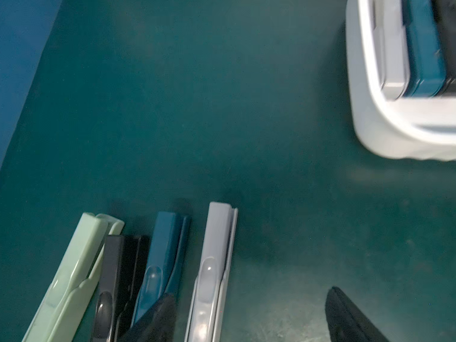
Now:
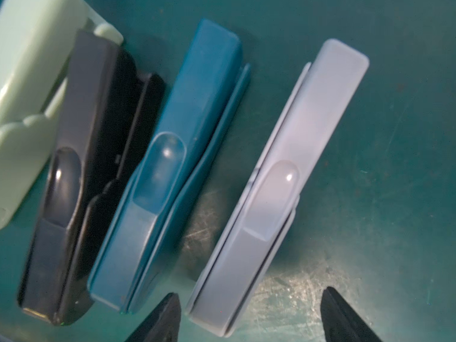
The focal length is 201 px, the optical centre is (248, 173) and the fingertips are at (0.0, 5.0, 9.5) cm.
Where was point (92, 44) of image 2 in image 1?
[113, 239]
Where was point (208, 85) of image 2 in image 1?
[166, 237]
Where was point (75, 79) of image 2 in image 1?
[106, 257]
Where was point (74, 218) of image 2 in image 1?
[111, 329]
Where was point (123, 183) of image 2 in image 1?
[134, 301]
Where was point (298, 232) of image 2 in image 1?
[240, 294]
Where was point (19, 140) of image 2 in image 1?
[76, 298]
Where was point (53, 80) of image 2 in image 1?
[92, 259]
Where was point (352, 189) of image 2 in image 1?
[261, 255]
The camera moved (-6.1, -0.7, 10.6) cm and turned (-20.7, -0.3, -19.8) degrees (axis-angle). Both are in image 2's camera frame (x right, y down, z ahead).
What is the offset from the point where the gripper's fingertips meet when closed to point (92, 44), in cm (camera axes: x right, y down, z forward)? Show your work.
Match in image 1: (113, 239)
Lens distortion: small, but non-square pixels can throw off triangulation
Depth by eye ≈ 8.4 cm
Right of the camera ≈ -6.5 cm
Down from the camera ≈ -5.0 cm
Offset = (right, down, depth) - fingertips = (-6.5, -5.0, 8.4) - (0.0, 5.0, 9.5) = (-6.5, -10.0, -1.1) cm
Would closing now pinch that exact spot? no
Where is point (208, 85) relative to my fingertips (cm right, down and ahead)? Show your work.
Match in image 1: (166, 237)
Lens distortion: small, but non-square pixels can throw off triangulation
Depth by eye ≈ 8.6 cm
Right of the camera ≈ -1.7 cm
Down from the camera ≈ -3.5 cm
Offset = (right, down, depth) - fingertips = (-1.7, -3.5, 8.6) - (0.0, 5.0, 9.5) = (-1.7, -8.5, -0.9) cm
Would closing now pinch that exact spot? no
